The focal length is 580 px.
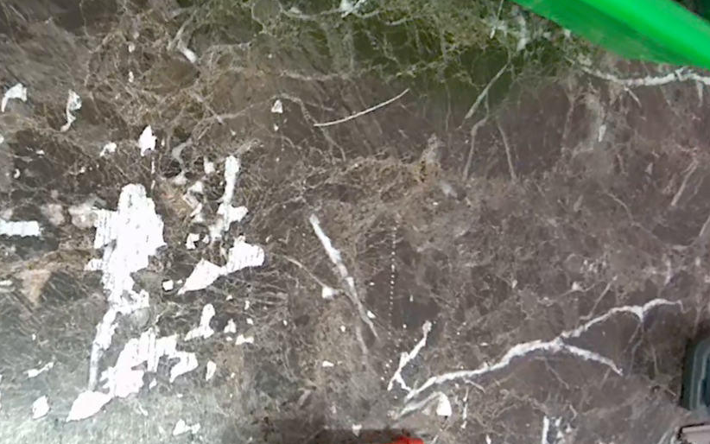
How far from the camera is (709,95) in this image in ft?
1.837

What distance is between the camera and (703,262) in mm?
595

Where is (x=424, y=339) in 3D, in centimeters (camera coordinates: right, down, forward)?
(3.6, 6.7, 38.6)

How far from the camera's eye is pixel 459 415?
1.374 feet

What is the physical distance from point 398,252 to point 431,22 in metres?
0.122

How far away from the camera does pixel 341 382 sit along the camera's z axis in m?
0.346

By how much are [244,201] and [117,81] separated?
8.5cm

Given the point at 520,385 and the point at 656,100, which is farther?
the point at 656,100

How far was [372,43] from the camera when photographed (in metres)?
0.326

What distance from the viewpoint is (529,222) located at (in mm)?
437

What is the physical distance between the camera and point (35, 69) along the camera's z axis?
0.680 ft

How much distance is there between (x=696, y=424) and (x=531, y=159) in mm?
337

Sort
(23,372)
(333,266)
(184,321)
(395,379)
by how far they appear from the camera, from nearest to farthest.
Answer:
(23,372), (184,321), (333,266), (395,379)

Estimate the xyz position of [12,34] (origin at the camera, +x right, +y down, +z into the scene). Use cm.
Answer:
(-13.2, -7.0, 19.9)

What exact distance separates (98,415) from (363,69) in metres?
0.212

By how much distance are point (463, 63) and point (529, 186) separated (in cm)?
9.7

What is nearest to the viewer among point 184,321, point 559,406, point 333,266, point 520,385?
point 184,321

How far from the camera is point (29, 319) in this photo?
219 millimetres

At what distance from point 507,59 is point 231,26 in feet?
0.633

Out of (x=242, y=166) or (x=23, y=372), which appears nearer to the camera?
(x=23, y=372)

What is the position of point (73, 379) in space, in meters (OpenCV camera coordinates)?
(-0.123, 0.067, 0.236)

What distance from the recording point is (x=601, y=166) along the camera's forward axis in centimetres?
48.0

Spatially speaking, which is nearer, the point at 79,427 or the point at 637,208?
the point at 79,427
